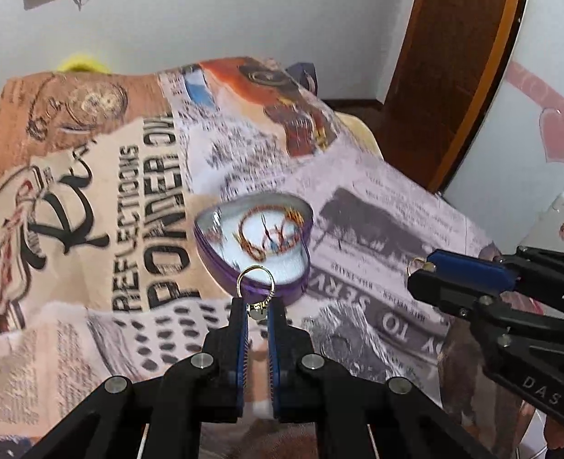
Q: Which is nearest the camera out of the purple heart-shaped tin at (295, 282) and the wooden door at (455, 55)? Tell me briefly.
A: The nearer one is the purple heart-shaped tin.
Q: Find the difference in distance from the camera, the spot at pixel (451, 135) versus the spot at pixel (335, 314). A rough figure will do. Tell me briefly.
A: By about 133 cm.
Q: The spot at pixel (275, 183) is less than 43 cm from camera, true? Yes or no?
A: Yes
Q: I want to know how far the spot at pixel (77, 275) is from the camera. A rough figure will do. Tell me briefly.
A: Its depth is about 17 cm.
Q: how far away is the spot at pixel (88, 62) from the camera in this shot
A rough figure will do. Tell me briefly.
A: I'd say 86 cm.
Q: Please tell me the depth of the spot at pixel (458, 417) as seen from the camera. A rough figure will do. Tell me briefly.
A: Looks like 14 cm.
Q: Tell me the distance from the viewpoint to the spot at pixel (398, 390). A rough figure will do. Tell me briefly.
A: It's 6 cm away.
